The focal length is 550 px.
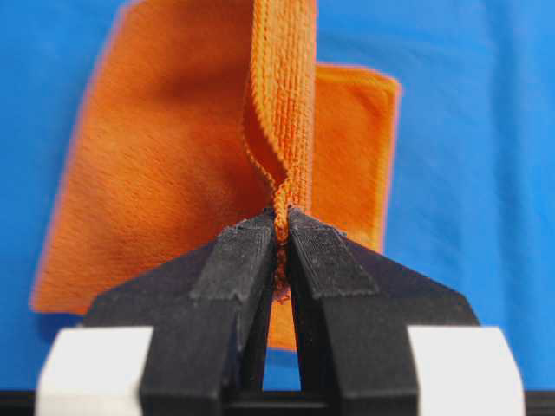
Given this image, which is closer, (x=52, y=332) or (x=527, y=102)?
(x=52, y=332)

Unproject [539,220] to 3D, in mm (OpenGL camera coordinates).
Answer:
(135, -8, -272)

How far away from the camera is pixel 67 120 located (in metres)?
0.28

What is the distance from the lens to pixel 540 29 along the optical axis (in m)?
0.32

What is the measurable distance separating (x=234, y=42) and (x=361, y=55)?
76mm

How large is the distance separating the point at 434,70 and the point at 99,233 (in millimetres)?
196

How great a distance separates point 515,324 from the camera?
0.25 meters

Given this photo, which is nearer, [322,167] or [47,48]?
[322,167]

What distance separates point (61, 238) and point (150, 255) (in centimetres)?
4.2

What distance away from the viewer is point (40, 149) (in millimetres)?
273

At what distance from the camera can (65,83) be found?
0.29m

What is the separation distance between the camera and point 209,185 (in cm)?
24.7

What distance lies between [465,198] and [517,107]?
64mm

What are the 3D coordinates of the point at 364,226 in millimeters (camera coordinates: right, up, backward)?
(44, -10, -249)

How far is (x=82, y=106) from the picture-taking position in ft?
0.93

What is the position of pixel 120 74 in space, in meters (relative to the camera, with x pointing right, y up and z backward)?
(-0.072, 0.064, -0.271)

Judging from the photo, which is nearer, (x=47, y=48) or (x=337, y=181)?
(x=337, y=181)

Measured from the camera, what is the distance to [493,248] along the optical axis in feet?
0.87

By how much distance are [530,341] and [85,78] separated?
254 millimetres

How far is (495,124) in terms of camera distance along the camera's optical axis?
291 mm

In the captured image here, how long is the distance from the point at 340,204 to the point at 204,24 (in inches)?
4.43
